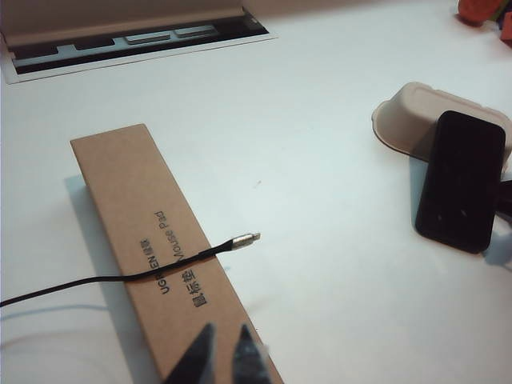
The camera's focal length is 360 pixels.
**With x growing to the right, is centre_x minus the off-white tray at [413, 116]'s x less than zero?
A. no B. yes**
B

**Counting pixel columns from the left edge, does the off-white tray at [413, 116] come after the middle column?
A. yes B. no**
A

